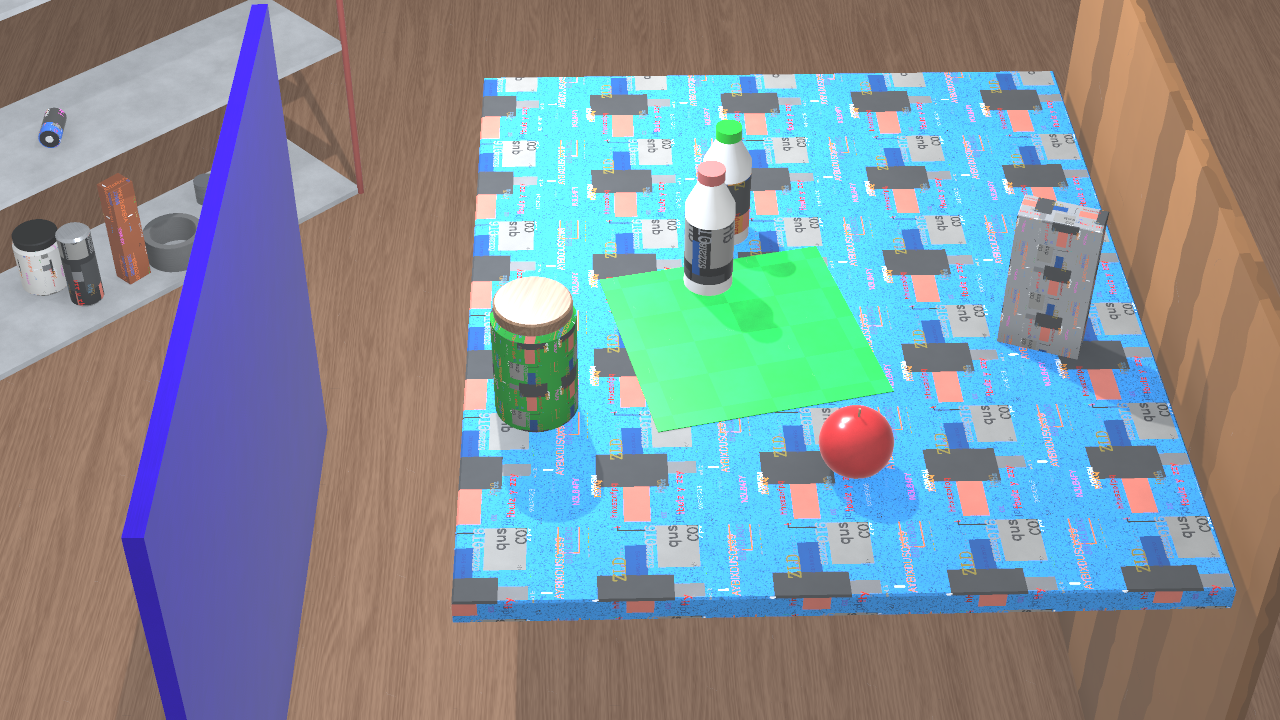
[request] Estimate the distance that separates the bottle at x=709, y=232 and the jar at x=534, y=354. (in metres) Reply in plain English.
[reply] The distance is about 0.29m.
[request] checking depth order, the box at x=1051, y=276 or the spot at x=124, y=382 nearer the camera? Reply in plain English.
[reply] The box at x=1051, y=276.
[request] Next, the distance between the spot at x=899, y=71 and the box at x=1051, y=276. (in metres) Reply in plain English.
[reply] Straight line: 1.70m.
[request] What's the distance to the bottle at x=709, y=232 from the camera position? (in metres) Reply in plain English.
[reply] 2.07m, roughly.
